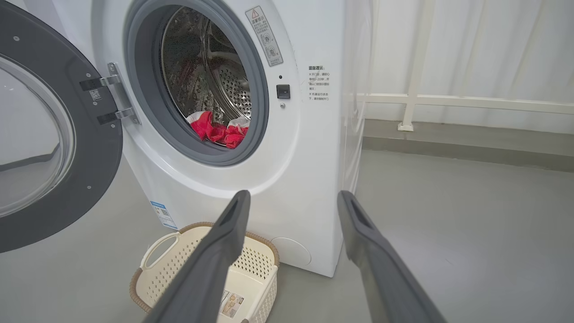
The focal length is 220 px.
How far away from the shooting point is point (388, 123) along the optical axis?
3.828 ft

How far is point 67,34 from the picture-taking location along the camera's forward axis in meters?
0.40

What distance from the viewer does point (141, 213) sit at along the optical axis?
2.737 feet

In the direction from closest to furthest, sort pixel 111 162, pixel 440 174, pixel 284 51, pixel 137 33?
pixel 284 51 → pixel 137 33 → pixel 111 162 → pixel 440 174

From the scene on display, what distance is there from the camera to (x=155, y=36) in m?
0.42

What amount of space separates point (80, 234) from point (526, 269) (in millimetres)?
1352

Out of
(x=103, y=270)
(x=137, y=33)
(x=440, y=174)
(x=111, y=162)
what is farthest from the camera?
(x=440, y=174)

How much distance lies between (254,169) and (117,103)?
33.4 centimetres

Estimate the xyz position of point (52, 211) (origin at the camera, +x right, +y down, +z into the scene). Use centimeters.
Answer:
(-47.1, 6.3, 42.1)

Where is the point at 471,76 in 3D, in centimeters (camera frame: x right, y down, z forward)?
(82.2, -45.9, 94.1)

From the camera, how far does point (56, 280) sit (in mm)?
602

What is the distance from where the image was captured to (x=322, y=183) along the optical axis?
0.38 meters

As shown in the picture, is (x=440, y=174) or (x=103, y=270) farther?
(x=440, y=174)

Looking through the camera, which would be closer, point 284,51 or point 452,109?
point 284,51

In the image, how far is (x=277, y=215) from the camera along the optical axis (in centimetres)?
46.7

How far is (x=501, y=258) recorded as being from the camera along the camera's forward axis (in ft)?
1.77

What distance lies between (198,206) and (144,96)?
27.8 centimetres

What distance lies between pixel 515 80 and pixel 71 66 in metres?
1.47

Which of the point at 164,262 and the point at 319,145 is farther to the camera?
the point at 164,262

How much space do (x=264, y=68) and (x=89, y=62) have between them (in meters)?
0.37

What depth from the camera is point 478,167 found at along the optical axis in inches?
34.95

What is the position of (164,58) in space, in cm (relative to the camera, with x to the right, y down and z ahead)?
(-27.0, -26.9, 47.6)

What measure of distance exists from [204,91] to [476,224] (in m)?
0.95
